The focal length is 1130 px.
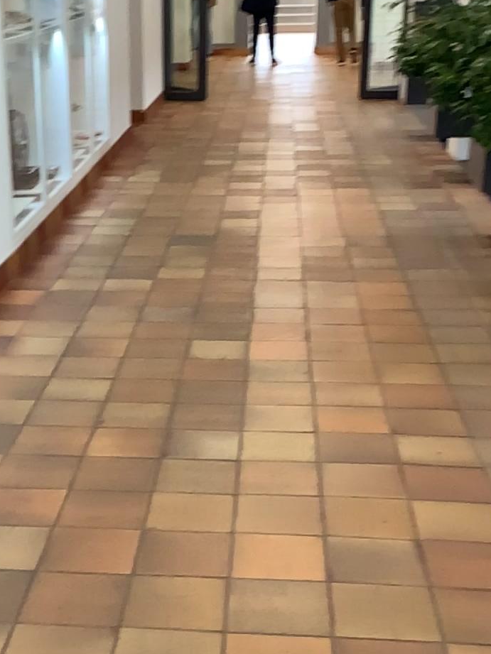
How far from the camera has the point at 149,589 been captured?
2.82 metres

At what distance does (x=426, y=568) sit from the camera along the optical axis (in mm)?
2957

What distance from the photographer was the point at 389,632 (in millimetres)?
2665

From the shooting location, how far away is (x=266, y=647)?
2594 millimetres

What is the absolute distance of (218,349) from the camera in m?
4.59

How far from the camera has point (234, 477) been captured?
345cm

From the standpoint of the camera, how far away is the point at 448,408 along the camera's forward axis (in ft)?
13.2

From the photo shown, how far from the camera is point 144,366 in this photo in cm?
442

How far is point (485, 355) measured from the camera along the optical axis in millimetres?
4558

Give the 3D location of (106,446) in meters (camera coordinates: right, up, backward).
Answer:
(-0.45, -0.39, -3.66)
